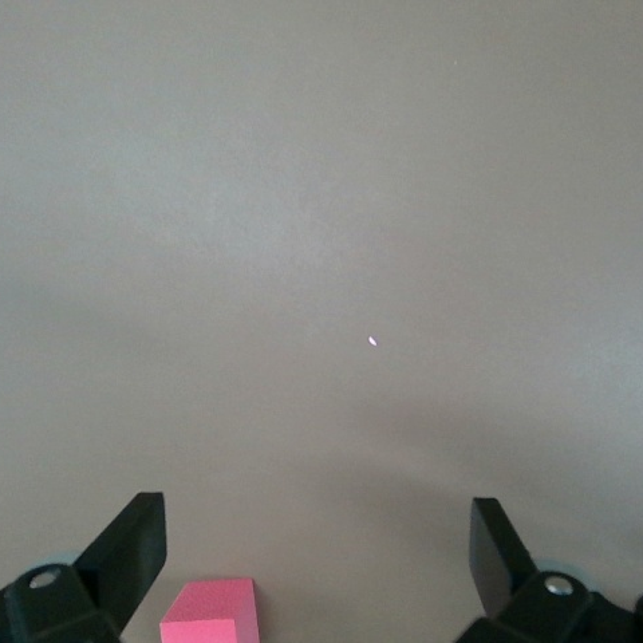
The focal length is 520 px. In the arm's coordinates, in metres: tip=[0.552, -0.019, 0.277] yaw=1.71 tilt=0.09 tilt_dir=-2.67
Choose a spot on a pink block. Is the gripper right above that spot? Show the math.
Pink block: at (210, 610)
Where the gripper would land: (349, 398)
Offset right in the image ≈ -0.114 m
Offset up in the image ≈ -0.162 m
Image right, in the arm's axes = (cos(yaw), sin(yaw)) = (cos(1.71), sin(1.71)) = (-0.139, 0.990)
Image up, in the arm's axes = (-sin(yaw), cos(yaw)) = (-0.990, -0.139)
Move = offset right × image right + offset up × image up = -0.114 × (-0.139, 0.990) + (-0.162) × (-0.990, -0.139) = (0.176, -0.090) m
Goal = tip + move = (0.552, -0.019) + (0.176, -0.090) = (0.728, -0.109) m
Distance to move = √(0.176² + (-0.090)²) = 0.198 m
Lined up (within 0.02 m)? 0.198 ≥ 0.02, so no
